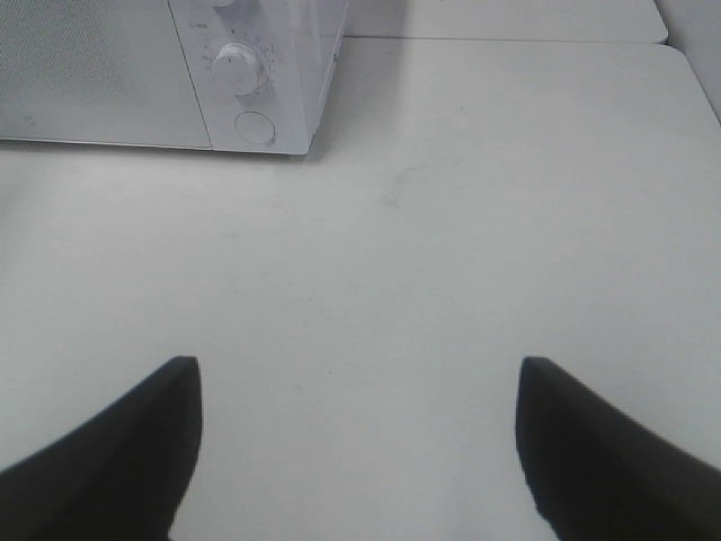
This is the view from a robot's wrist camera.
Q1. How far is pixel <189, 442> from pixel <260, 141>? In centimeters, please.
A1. About 43.7 centimeters.

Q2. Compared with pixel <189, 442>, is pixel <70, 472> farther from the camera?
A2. No.

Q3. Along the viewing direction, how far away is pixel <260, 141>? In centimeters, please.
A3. About 52.1 centimeters.

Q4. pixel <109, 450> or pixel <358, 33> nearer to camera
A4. Pixel <109, 450>.

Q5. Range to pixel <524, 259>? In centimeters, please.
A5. About 45.2 centimeters.

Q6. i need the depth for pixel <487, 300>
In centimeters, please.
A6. About 42.6 centimeters.

